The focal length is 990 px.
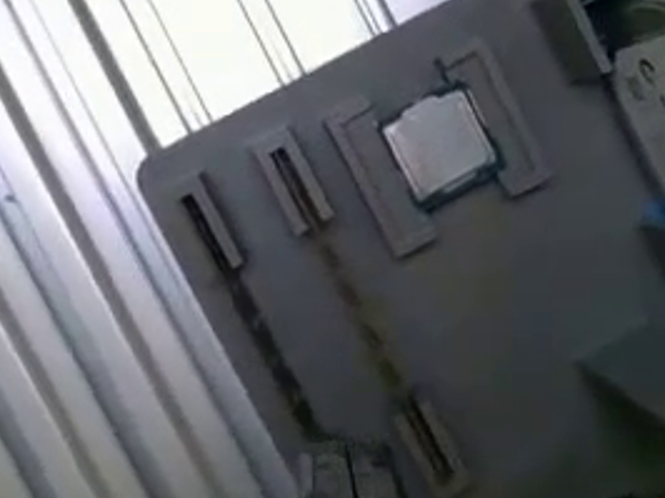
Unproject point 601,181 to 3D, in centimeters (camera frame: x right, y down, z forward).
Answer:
(10.0, -2.5, 37.4)

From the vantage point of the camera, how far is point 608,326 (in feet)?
1.25

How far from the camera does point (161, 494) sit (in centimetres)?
38.3

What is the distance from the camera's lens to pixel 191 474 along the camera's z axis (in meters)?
0.38

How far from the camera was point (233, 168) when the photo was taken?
0.36m

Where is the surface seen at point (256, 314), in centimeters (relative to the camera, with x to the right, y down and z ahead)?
(-2.9, 2.4, 36.8)

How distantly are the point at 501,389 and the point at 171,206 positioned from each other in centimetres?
14.2

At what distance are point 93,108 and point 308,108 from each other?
0.266ft

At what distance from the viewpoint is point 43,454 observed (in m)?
0.38

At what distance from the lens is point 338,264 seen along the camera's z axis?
36.8 centimetres

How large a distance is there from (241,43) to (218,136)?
0.120 ft

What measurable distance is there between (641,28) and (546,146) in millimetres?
64

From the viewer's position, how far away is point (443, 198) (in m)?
0.36

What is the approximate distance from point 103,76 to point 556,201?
0.576ft

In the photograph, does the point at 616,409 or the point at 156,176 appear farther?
the point at 616,409

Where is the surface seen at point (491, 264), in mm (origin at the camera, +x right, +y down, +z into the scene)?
(59, 5, 374)

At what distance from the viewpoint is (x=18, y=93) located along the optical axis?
363 millimetres

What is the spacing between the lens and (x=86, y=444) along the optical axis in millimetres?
379

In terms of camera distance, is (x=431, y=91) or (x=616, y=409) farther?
(x=616, y=409)

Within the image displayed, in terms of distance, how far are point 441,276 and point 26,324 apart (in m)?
0.16
